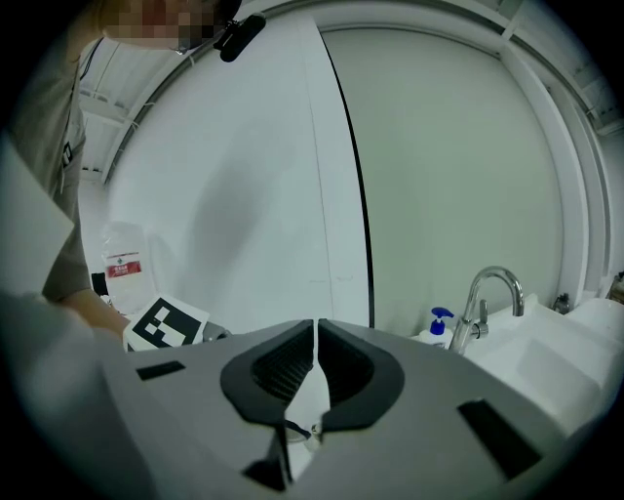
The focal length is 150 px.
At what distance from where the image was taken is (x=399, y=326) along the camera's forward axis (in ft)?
1.516

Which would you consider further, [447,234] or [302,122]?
[447,234]

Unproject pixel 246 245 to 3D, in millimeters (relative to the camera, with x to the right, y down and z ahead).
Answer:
(-200, -12, 408)

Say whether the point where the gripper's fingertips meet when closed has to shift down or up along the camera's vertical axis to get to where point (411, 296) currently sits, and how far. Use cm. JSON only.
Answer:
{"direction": "down", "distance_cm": 11.0}

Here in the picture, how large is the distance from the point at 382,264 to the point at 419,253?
0.442 ft

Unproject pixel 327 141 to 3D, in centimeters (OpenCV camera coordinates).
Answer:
(3.2, -28.1, 32.9)

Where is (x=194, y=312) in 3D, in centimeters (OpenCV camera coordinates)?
(-12.4, 6.6, 12.1)

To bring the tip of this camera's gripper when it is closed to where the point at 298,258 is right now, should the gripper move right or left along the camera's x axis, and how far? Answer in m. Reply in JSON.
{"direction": "left", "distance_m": 0.033}

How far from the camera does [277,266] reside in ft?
1.285

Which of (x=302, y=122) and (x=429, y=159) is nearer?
(x=302, y=122)

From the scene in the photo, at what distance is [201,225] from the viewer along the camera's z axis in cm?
44.6

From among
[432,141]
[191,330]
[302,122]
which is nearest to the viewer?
[191,330]

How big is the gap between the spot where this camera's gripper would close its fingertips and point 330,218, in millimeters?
278

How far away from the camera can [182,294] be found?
515 millimetres

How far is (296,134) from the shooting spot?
344 millimetres

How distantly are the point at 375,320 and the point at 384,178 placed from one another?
49.9 centimetres

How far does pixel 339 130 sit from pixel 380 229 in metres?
0.317

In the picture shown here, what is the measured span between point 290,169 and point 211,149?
1.168 feet

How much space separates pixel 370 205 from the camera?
456mm

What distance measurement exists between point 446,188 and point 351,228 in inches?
16.22

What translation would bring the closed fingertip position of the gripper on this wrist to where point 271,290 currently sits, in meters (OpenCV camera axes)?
(-0.116, 0.064, 0.297)

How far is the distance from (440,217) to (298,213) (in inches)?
18.56

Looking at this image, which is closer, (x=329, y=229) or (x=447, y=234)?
(x=329, y=229)

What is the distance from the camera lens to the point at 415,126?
15.43 inches

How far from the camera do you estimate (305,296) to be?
1.255ft

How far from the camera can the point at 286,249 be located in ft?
1.249

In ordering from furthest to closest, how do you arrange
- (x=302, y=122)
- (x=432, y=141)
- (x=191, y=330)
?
(x=432, y=141) > (x=302, y=122) > (x=191, y=330)
